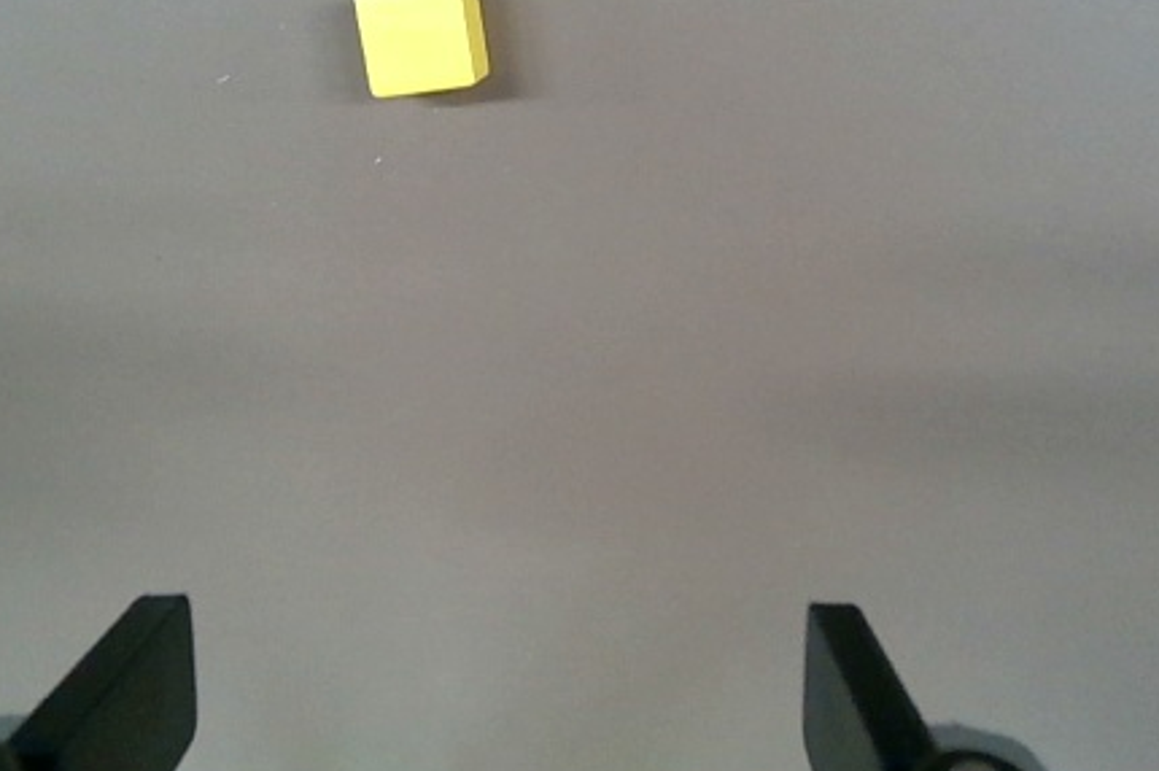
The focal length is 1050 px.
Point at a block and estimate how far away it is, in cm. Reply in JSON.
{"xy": [419, 36], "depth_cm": 47.5}
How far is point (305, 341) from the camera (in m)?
0.57
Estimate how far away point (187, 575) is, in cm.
61.9
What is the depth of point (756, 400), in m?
0.56
